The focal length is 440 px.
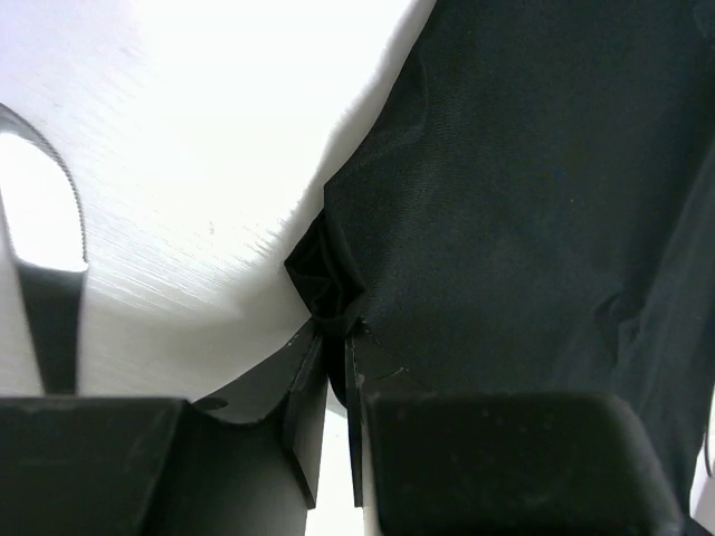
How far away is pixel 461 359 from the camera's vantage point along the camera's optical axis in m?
0.203

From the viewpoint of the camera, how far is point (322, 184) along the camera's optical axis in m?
0.146

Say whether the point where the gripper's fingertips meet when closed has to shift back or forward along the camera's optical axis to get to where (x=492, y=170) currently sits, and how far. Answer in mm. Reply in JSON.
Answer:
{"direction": "forward", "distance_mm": 37}

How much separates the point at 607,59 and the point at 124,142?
9.02 inches

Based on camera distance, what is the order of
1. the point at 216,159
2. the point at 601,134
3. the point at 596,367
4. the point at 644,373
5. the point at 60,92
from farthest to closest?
the point at 644,373 → the point at 596,367 → the point at 601,134 → the point at 216,159 → the point at 60,92

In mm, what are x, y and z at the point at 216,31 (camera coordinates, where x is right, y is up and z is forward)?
(-39, 66, 117)

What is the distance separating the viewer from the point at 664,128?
0.892 ft

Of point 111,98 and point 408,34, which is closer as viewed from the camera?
point 111,98

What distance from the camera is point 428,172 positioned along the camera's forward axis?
0.538 feet

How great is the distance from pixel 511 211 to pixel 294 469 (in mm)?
159

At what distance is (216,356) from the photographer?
13.4 cm

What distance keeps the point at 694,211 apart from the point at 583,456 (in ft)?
1.199

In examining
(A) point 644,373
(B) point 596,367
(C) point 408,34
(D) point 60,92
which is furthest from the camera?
(A) point 644,373

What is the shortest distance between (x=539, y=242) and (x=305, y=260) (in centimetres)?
12.8

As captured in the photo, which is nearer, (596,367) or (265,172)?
(265,172)

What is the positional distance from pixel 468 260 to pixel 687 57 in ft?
0.691

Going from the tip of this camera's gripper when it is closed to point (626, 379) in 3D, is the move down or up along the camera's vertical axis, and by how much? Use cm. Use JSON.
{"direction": "down", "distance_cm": 5.7}

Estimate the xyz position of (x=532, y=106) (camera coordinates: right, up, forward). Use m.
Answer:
(0.077, 0.075, 0.194)

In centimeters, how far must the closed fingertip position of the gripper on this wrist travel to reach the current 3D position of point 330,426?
4.5

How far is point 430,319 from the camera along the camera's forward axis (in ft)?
0.605

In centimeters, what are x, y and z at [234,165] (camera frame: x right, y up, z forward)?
(-3.7, 3.2, 12.7)

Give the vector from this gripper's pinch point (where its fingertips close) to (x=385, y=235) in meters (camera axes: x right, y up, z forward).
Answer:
(0.015, 0.030, 0.009)

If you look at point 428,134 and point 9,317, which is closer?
point 9,317

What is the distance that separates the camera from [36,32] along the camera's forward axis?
95 millimetres

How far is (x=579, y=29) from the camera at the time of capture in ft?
0.662

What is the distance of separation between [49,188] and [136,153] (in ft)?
0.070

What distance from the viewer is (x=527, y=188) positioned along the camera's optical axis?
20.4cm
